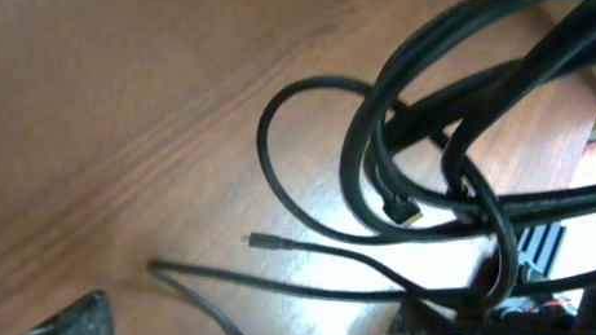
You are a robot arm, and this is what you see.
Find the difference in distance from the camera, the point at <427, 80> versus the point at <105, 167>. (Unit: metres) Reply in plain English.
Around 0.221 m, I think.
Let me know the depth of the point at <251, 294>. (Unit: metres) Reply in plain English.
About 0.341 m.
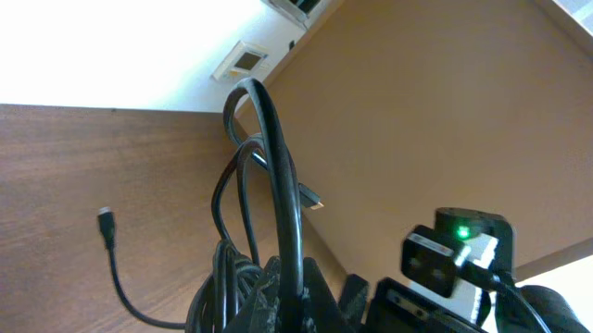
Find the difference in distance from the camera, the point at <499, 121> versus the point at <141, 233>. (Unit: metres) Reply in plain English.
Around 0.181 m, I think.
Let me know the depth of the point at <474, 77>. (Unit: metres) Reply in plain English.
About 0.720 m.
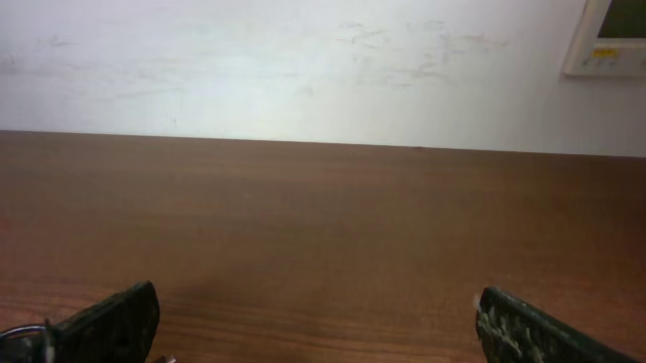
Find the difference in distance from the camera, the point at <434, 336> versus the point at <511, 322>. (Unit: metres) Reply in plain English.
Around 0.197 m, I think.
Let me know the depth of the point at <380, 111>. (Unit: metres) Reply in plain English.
About 0.593 m.
